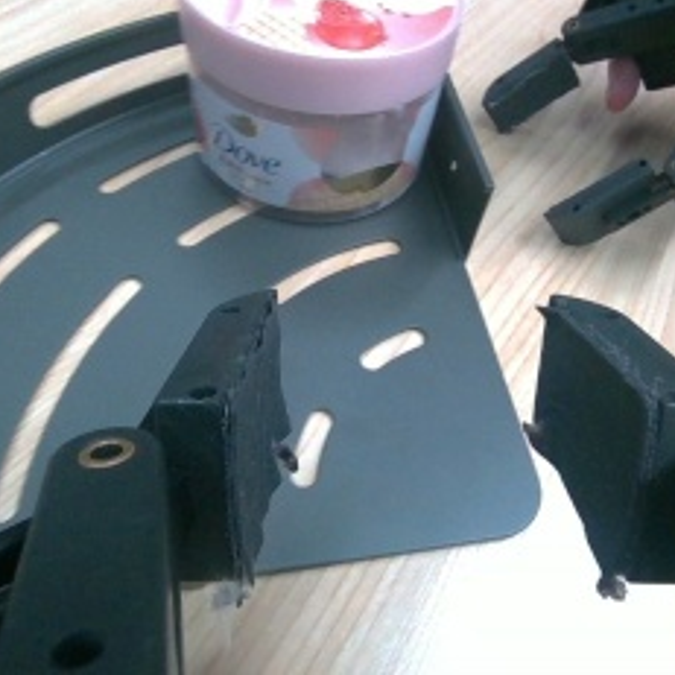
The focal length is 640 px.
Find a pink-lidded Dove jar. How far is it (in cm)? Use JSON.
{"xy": [319, 48], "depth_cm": 18.6}
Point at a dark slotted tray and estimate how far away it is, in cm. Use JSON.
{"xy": [428, 483], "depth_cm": 18.9}
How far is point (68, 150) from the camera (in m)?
0.245
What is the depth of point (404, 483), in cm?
18.8
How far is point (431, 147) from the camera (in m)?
0.261
